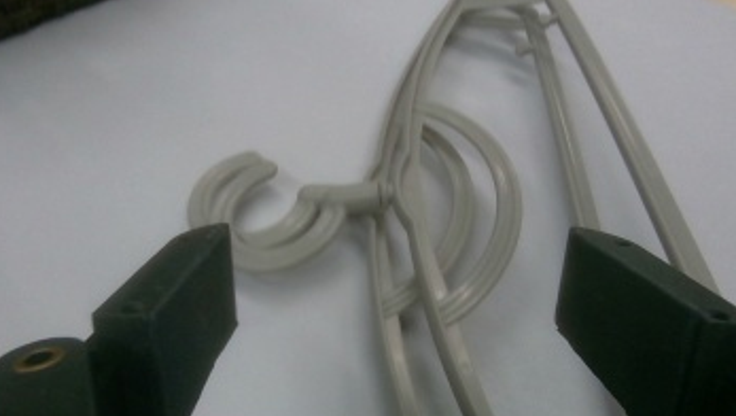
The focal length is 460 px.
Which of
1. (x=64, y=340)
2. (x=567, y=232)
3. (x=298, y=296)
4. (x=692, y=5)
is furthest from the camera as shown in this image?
(x=692, y=5)

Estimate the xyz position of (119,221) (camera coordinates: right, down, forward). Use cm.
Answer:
(-12.0, 0.7, 21.9)

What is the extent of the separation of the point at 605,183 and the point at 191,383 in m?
0.223

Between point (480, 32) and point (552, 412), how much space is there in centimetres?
24.8

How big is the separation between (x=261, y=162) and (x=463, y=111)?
11.9cm

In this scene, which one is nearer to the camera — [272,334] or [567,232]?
[272,334]

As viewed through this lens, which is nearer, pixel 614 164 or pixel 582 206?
pixel 582 206

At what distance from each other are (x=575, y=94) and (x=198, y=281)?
0.872ft

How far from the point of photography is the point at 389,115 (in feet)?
0.850

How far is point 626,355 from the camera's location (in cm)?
8.1

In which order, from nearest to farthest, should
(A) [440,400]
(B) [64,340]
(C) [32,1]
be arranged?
(B) [64,340] < (A) [440,400] < (C) [32,1]

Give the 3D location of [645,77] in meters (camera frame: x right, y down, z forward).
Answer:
(0.171, -0.080, 0.291)

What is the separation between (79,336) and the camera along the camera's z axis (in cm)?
18.2

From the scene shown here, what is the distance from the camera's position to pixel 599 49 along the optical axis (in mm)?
306

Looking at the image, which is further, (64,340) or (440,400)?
(440,400)

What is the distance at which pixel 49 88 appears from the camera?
28.2cm

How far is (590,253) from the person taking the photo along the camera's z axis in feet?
0.296

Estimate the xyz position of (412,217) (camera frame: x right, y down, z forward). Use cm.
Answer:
(1.9, 0.4, 20.0)

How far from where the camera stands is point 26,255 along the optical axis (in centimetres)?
20.6

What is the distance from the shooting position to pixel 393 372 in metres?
0.168

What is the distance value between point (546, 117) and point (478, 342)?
14.7 centimetres

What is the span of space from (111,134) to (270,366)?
16.9 cm

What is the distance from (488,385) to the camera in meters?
0.173
